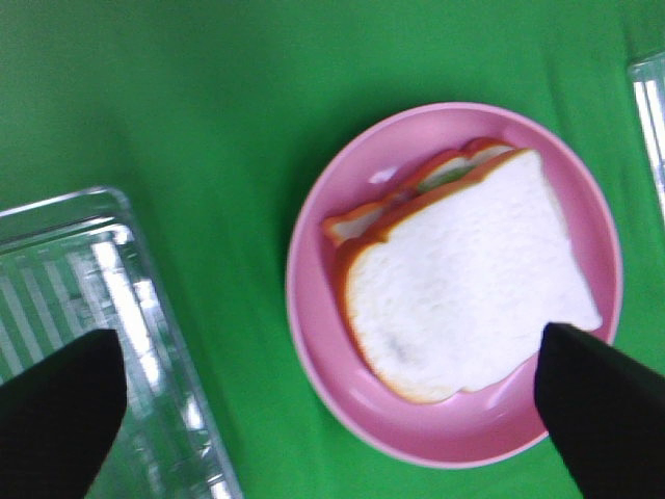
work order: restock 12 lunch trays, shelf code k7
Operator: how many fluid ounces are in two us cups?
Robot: there are 16 us fluid ounces in two us cups.
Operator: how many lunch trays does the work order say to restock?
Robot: 12 trays
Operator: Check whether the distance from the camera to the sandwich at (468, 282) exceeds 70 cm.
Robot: no
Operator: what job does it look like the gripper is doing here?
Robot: it seems to be picking up or placing a sandwich in a pink dish.
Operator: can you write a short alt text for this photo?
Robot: a sandwich sits in a round pink dish on a green surface, with a see-through tray to the left.
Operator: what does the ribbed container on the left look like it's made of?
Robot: clear plastic
